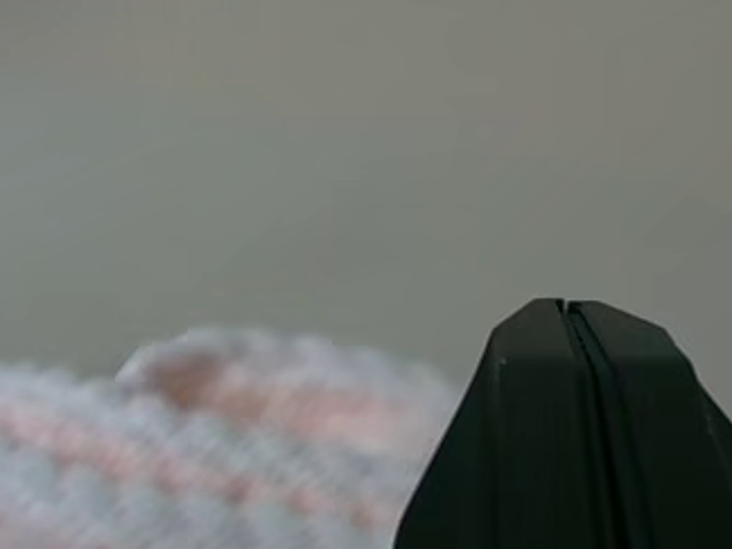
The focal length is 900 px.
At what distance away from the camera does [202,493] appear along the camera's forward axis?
13.0 centimetres

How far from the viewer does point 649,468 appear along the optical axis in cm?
6.4

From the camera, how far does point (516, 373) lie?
0.235 ft

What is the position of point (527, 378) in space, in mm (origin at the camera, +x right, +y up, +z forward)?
(13, -8, 71)

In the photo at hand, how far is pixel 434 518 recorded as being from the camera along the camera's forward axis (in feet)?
0.21

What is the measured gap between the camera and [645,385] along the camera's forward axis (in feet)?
0.23

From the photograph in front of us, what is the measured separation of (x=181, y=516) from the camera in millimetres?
127

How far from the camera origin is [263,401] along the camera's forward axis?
0.14m

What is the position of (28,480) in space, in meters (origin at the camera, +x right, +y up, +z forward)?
(-0.048, -0.029, 0.134)

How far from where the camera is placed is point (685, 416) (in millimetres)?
69

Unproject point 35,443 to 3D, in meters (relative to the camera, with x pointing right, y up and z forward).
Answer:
(-0.049, -0.025, 0.140)

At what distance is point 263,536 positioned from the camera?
124 mm
